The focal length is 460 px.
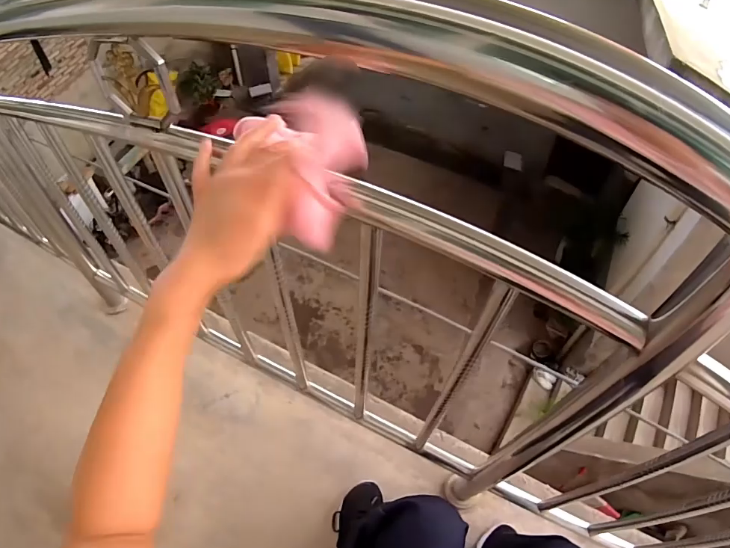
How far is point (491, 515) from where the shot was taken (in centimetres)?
89.9

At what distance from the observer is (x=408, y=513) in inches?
18.39

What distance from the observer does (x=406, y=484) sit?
92.7 centimetres

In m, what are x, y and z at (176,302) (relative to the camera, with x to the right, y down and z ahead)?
(-0.130, 0.018, 0.301)

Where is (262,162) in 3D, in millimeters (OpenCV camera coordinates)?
(-74, -85, 335)

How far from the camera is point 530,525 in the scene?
88.3 cm

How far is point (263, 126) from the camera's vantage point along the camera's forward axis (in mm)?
373

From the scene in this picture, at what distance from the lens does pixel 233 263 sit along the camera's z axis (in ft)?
1.009

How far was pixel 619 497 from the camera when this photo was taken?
9.702 feet

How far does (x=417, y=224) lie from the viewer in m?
0.358

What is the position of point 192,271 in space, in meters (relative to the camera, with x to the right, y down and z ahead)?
(-0.119, -0.004, 0.305)

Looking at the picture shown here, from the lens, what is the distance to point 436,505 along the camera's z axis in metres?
0.483

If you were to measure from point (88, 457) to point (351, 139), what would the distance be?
0.322m
